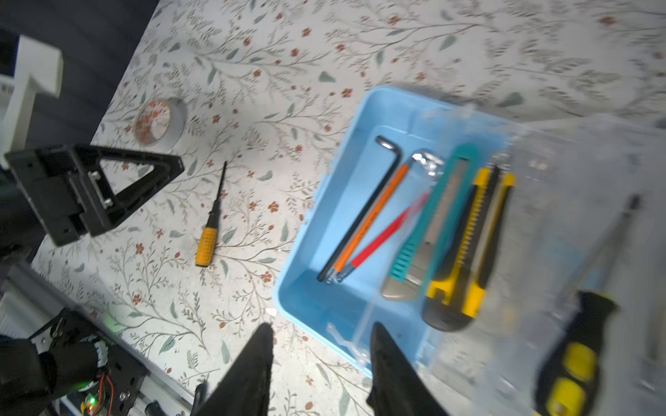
What distance lies between the black-and-yellow screwdriver at (577, 346) and the tips of the gripper? Close to 6.7 in.
Give the along-axis distance from the fingertip plane to the teal knife at (428, 223). Roughly 4.9 in.
Work out how far the gripper fingertips are from the yellow-black knife at (465, 244). Around 6.6 in to the yellow-black knife at (465, 244).
Looking at this frame, should the TCP go left to align with the teal knife at (428, 223)? True or false? false
